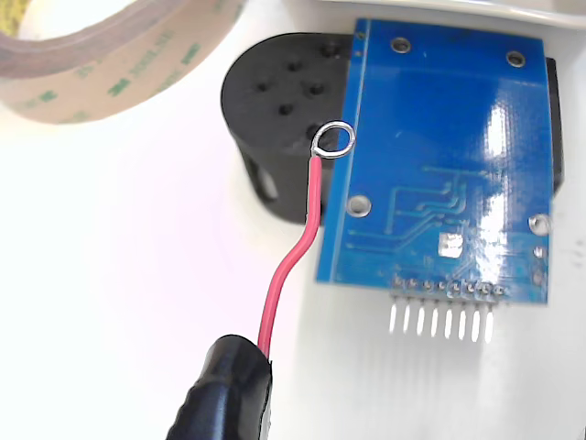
camera to the tape roll seen at column 110, row 54 distance pls
[inches] Format: JSON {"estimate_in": 12.7}
Who's farther from the camera here, the point at column 140, row 174 or the point at column 539, row 85? Format: JSON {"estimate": "point at column 140, row 174"}
Distance from camera: which is greater, the point at column 569, row 157 or the circuit board seen at column 449, row 138? Format: JSON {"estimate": "point at column 569, row 157"}
The point at column 467, row 412 or the point at column 200, row 168, which one's closer? Format: JSON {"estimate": "point at column 467, row 412"}
